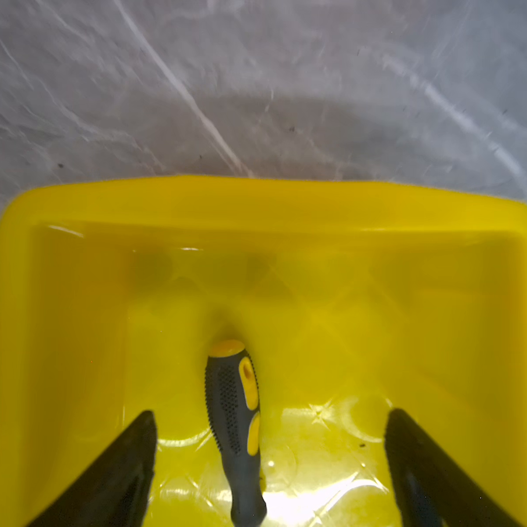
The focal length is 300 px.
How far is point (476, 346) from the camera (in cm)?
11.5
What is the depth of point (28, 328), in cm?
9.1
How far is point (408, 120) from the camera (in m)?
0.177
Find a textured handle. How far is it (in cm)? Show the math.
Pixel: (232, 392)
Edges: (214, 435), (258, 432)
Apparent size = √((258 - 214)² + (435 - 432)²) = 44 px
Actual size ≈ 2.1 cm
Depth = focal length · actual size / apparent size = 300 · 2.1 / 44 = 14.3 cm
